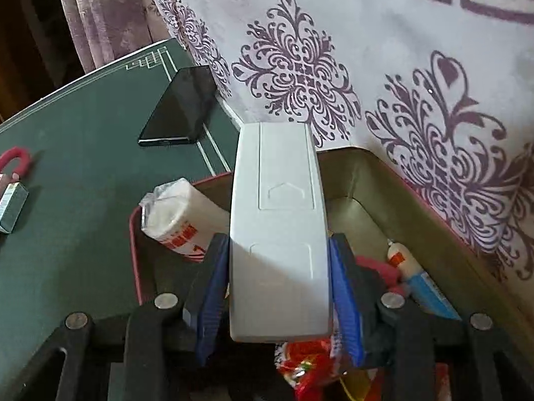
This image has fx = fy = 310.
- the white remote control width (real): 0.037 metres.
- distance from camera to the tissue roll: 0.152 metres.
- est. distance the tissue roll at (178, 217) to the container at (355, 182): 0.145 metres.
